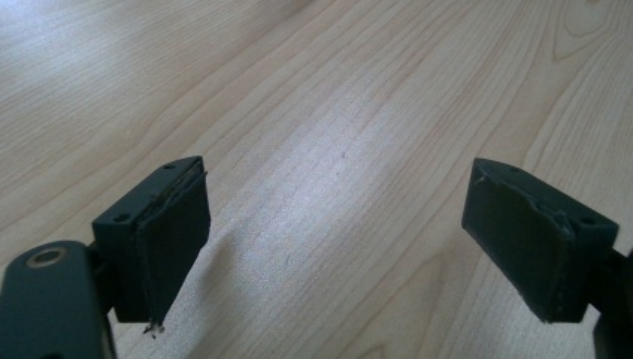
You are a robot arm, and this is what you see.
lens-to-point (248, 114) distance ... 0.146m
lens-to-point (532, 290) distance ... 0.073m
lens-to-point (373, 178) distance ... 0.135m
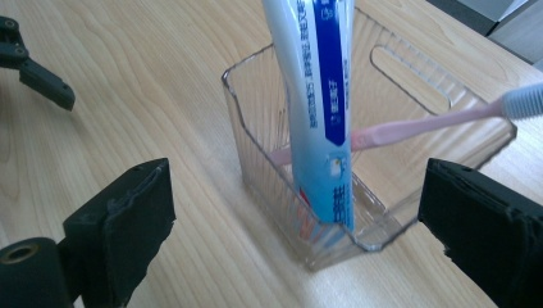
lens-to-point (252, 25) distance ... 0.329m
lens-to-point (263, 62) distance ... 0.154m
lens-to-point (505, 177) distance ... 0.240m
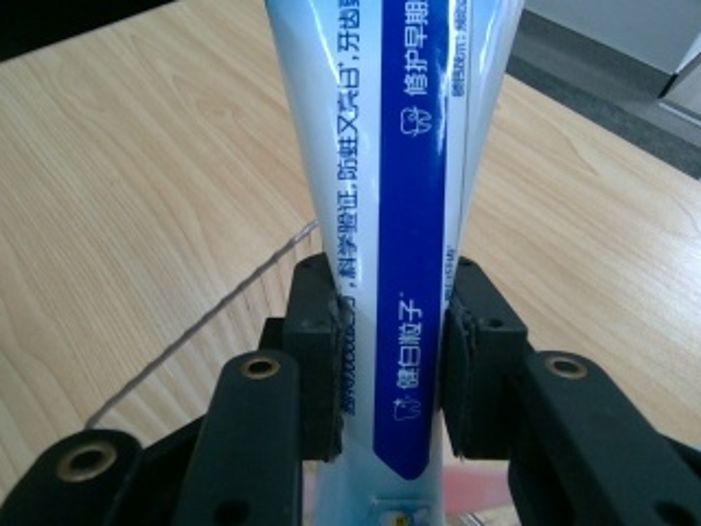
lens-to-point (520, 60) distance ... 1.437m
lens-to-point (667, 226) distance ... 0.291m
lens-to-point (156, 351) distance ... 0.233m
